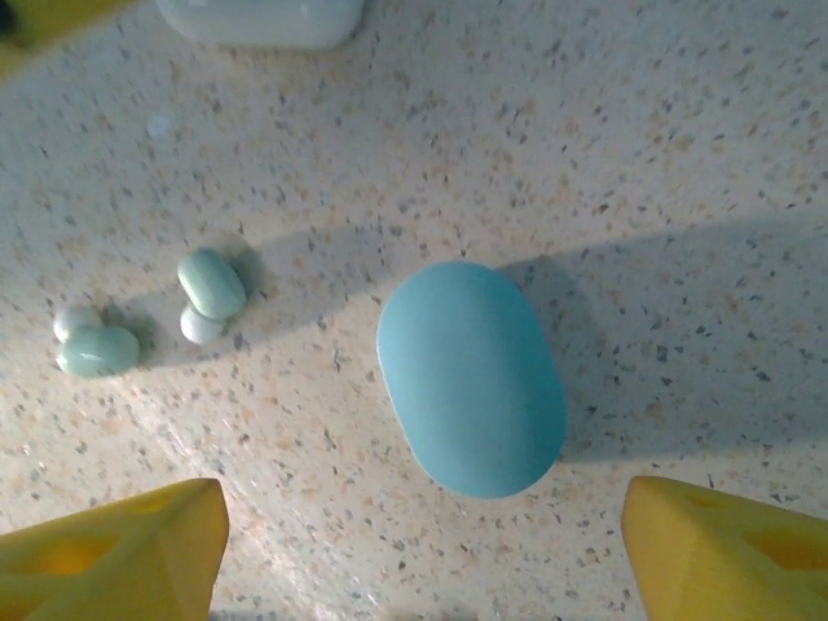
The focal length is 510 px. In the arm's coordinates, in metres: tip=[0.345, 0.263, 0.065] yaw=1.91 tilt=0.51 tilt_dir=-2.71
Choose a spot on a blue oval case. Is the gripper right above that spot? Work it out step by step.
Blue oval case: pixel (468, 378)
Where the gripper would land: (429, 466)
Error right in the picture ≈ 0.010 m
Error up in the picture ≈ 0.021 m
Picture right, in the arm's axes = (cos(yaw), sin(yaw)) = (cos(1.91), sin(1.91)) = (-0.333, 0.943)
Picture up, in the arm's axes = (-sin(yaw), cos(yaw)) = (-0.943, -0.333)
Move = error right * picture right + error up * picture up = 0.010 * (-0.333, 0.943) + 0.021 * (-0.943, -0.333) = (-0.023, 0.002) m
Goal = tip + move = (0.345, 0.263) + (-0.023, 0.002) = (0.322, 0.265) m
Distance to move = sqrt((-0.023)^2 + 0.002^2) = 0.023 m
Lined up (within 0.02 m)? 0.023 >= 0.02, so no
